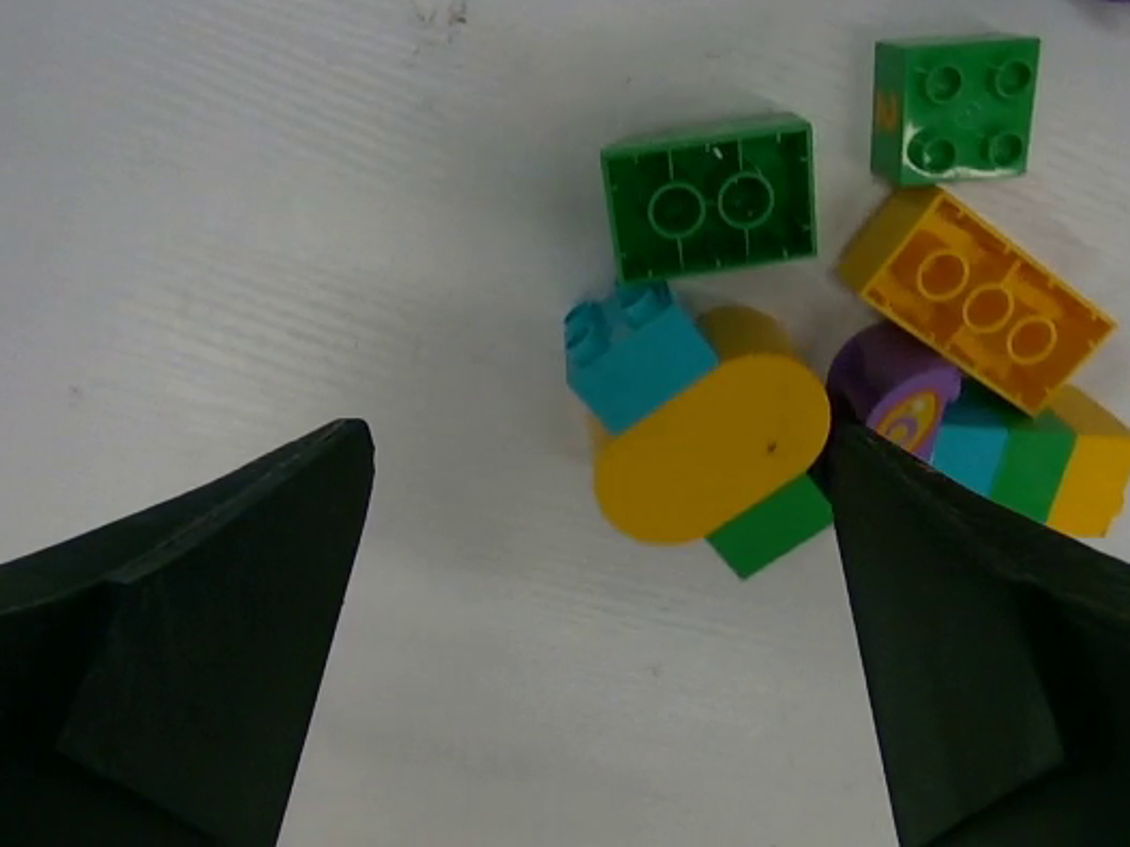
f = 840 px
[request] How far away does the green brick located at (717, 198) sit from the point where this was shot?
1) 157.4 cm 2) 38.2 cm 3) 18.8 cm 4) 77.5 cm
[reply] 3)
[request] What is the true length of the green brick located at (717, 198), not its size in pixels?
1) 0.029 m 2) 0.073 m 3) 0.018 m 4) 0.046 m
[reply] 4)
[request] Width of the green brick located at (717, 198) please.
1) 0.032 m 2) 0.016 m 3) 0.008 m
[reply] 1)
